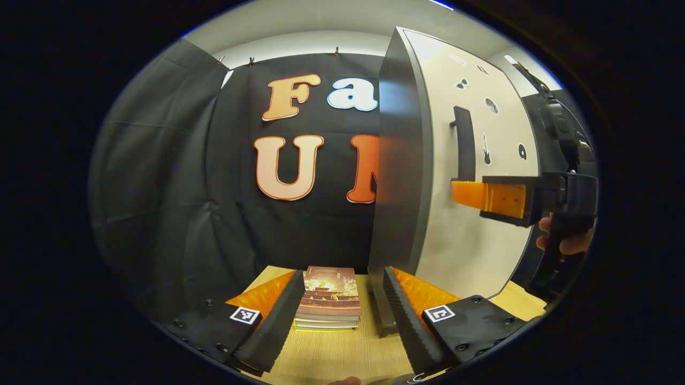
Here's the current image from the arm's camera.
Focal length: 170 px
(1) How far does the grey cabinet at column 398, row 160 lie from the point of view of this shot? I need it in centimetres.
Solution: 34 cm.
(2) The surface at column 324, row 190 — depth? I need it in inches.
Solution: That's 28 in.
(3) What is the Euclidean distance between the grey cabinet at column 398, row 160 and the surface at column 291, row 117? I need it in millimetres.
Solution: Close to 593 mm.
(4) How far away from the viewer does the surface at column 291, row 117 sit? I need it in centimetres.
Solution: I'd estimate 69 cm.
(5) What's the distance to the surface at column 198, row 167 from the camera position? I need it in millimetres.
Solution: 560 mm from the camera.
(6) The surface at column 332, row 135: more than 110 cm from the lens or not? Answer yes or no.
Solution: no
